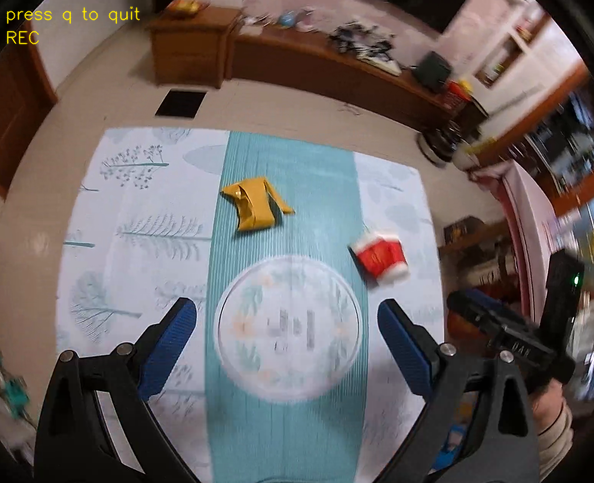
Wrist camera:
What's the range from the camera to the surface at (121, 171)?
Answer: ~297mm
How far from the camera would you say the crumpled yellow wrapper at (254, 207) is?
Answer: ~323mm
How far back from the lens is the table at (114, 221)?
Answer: ~276mm
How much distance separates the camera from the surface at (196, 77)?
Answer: ~1202mm
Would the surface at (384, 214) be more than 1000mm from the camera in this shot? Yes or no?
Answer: No
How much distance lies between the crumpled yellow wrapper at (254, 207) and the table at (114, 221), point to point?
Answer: ~218mm
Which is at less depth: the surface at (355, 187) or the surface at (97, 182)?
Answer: The surface at (97, 182)
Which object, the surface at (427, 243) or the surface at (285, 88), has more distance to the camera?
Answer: The surface at (285, 88)
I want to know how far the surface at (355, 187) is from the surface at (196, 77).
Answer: ~1486mm
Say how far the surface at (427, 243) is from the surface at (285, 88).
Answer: ~1623mm
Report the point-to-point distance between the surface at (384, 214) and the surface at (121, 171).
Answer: ~476mm
